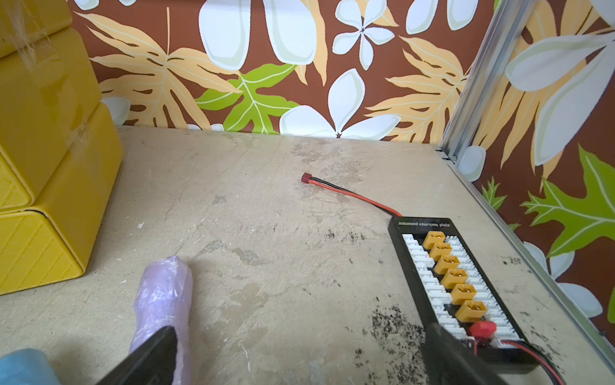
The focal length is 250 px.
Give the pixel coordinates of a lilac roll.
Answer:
(165,294)

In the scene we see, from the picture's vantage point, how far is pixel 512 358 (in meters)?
0.180

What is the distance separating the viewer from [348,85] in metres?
0.450

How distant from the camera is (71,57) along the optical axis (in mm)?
244

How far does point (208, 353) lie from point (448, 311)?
0.623ft

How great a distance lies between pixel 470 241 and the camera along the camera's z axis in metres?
0.288

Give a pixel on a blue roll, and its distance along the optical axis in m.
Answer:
[8, 384], 0.131 m

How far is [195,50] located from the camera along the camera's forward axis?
16.16 inches

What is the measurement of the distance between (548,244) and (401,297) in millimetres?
247

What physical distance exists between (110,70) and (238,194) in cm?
33.7

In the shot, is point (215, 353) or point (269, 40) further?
point (269, 40)

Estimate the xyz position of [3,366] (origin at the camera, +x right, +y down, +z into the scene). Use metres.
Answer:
(-0.175, 0.093, 0.137)

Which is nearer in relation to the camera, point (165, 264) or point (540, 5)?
point (165, 264)

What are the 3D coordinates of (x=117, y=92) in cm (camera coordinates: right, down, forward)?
(-34.3, -16.8, 44.2)

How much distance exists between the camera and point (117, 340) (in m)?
0.179

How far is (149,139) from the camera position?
1.331 feet

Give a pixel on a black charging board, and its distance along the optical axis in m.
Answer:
(454, 283), 0.221 m

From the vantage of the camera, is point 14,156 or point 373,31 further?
point 373,31

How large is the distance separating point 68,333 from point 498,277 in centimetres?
37.4

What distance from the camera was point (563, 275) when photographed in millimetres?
312
